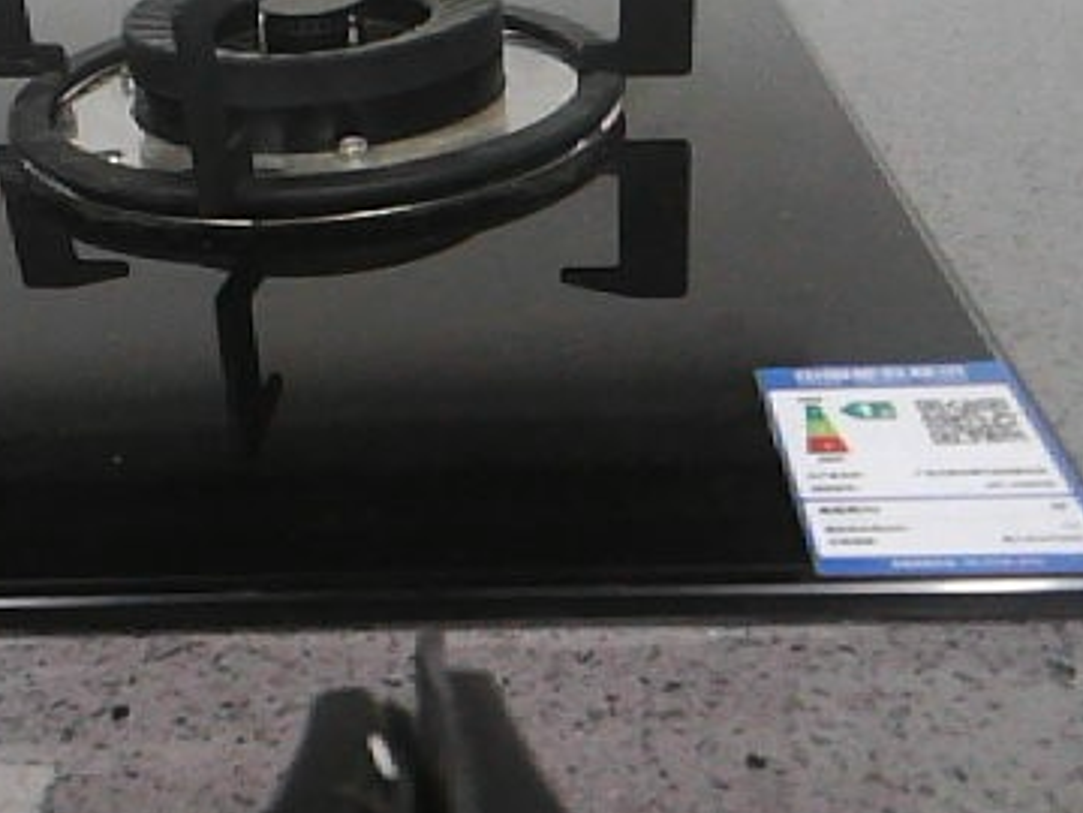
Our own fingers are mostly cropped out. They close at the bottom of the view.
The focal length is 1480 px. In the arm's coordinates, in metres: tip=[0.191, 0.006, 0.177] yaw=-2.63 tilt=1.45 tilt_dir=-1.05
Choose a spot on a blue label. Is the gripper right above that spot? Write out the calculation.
Blue label: at (928, 474)
Where the gripper would land: below the picture
Error right in the picture ≈ 0.083 m
Error up in the picture ≈ 0.130 m
Picture right, in the arm's axes = (cos(yaw), sin(yaw)) = (cos(-2.63), sin(-2.63)) = (-0.872, -0.490)
Picture up, in the arm's axes = (-sin(yaw), cos(yaw)) = (0.490, -0.872)
Move = error right * picture right + error up * picture up = 0.083 * (-0.872, -0.490) + 0.130 * (0.490, -0.872) = (-0.009, -0.154) m
Target = tip + move = (0.191, 0.006) + (-0.009, -0.154) = (0.182, -0.148) m
Distance to move = sqrt((-0.009)^2 + (-0.154)^2) = 0.154 m
Lined up (within 0.02 m)? 0.154 >= 0.02, so no
